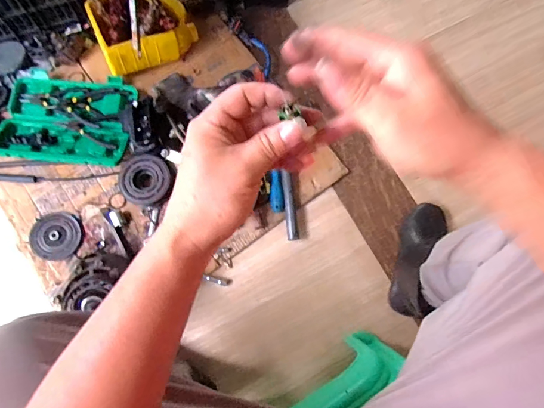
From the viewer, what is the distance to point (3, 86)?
34.21 inches

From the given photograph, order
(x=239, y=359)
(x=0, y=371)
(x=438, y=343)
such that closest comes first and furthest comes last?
(x=0, y=371) → (x=438, y=343) → (x=239, y=359)

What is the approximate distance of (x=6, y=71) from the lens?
2.898ft

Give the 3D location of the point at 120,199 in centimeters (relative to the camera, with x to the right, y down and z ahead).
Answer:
(-34.9, -1.0, 80.8)

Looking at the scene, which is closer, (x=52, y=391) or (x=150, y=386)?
(x=52, y=391)

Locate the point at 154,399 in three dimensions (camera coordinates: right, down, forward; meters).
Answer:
(-0.087, 0.144, 0.259)

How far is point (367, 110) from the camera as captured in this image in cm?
22.3

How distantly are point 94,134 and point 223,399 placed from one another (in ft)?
2.228

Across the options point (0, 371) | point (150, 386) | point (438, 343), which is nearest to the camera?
point (150, 386)

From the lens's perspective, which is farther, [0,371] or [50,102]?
[50,102]

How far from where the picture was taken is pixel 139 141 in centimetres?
77.2

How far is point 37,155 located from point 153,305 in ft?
2.476

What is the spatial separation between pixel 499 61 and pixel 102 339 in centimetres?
113.5

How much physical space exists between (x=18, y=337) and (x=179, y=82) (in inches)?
28.02

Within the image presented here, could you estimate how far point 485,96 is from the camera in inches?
39.30

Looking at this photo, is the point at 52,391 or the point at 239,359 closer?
the point at 52,391

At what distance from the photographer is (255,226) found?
2.590 ft

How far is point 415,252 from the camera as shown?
72.8cm

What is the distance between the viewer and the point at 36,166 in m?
0.810

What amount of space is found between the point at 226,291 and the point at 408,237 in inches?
15.91

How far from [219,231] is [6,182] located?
0.813 metres

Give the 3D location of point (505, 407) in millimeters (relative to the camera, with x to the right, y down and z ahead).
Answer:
(206, 181, 330)

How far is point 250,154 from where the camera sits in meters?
0.249
